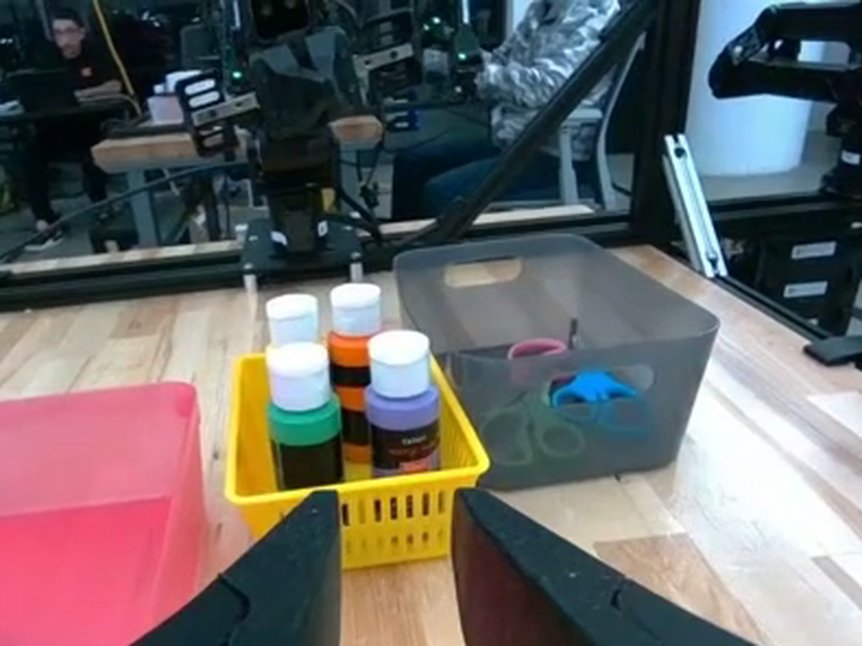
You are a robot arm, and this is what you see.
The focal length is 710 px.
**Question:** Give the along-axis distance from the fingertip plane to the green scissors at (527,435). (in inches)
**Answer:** 9.3 inches

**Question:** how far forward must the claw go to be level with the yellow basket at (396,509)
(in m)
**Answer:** 0.180 meters

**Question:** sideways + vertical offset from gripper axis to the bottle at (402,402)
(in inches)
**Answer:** 0.7 inches right, 2.1 inches down

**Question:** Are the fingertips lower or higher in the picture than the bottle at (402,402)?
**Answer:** Lower

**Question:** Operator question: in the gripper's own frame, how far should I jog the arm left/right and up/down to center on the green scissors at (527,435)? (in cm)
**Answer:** 8.4 centimeters right, 8.4 centimeters down

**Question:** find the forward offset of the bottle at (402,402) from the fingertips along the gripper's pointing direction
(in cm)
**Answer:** 19.9 centimeters

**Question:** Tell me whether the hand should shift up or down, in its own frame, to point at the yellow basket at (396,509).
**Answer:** Down

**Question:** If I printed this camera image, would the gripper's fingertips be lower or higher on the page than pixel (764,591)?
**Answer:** Higher

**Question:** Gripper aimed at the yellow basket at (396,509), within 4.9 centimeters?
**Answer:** No

